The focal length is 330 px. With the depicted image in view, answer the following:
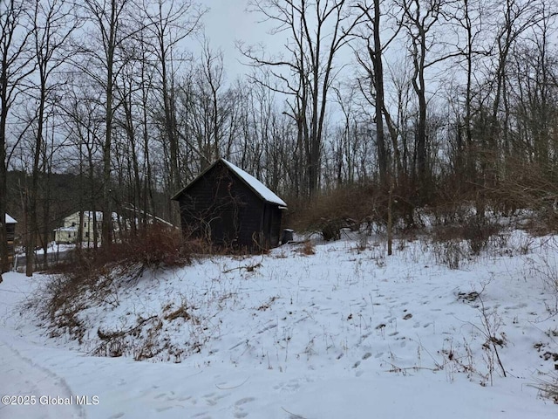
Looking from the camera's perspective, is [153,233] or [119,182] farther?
[119,182]

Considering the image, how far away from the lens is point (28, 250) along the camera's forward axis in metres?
18.1

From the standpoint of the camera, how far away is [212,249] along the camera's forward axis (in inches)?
464

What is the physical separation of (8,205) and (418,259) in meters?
38.9

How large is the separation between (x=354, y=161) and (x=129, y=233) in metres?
30.5

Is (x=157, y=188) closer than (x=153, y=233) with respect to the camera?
No

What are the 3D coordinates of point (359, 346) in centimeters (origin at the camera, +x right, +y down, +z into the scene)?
(115, 195, 470)

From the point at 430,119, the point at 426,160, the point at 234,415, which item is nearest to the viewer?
the point at 234,415

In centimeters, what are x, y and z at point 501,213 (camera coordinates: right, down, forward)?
(658, 12, 973)

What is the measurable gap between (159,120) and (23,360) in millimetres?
18773

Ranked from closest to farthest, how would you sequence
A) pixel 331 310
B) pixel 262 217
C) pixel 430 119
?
pixel 331 310
pixel 262 217
pixel 430 119

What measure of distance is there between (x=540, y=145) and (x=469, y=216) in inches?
223

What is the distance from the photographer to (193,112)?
27.5m

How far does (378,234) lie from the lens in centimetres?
1445

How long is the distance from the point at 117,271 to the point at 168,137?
1403cm

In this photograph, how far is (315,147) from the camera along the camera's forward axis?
81.1ft

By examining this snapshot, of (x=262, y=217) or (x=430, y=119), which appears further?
(x=430, y=119)

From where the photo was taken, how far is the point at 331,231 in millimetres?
15914

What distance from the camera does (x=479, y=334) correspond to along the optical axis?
431 cm

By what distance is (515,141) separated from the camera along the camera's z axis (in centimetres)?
534

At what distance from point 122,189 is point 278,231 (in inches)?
565

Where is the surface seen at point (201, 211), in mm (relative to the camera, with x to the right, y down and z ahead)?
(-3323, 94, 14172)

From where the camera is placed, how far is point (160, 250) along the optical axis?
31.6ft
